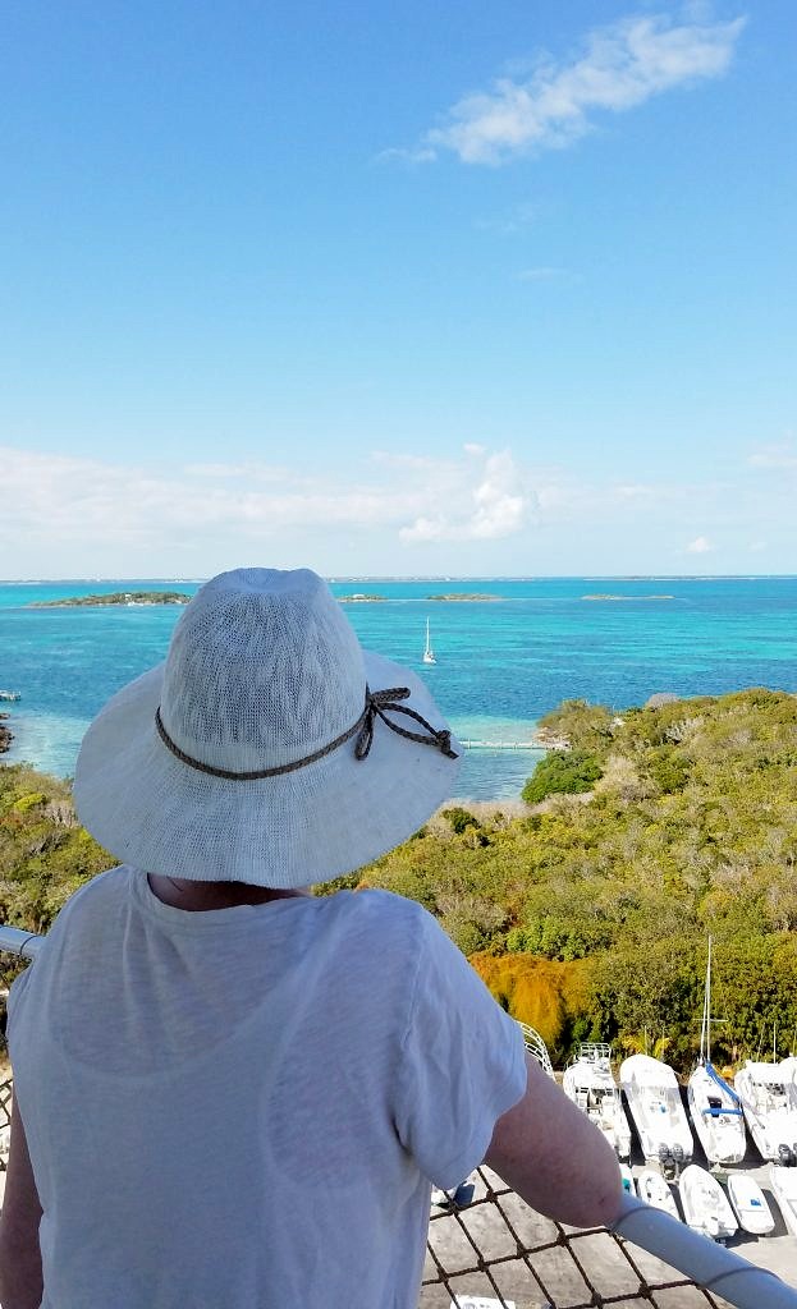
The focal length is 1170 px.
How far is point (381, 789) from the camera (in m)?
1.23
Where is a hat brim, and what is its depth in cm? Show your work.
Location: (257, 811)
Opposite edges: (76, 800), (450, 793)
Size in pixels = sqrt((450 - 76)^2 + (800 - 793)^2) = 374 px
Actual size ≈ 37.8 cm
Distance = focal length * actual size / size in pixels = 1170 * 37.8 / 374 = 118.3 cm
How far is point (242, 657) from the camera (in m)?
1.10
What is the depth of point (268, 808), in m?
1.14
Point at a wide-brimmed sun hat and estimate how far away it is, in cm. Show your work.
Location: (265, 744)
Opposite edges: (76, 780), (438, 710)
Size in pixels = sqrt((438 - 76)^2 + (780 - 710)^2) = 369 px
Actual size ≈ 36.3 cm
Distance = focal length * actual size / size in pixels = 1170 * 36.3 / 369 = 115.1 cm
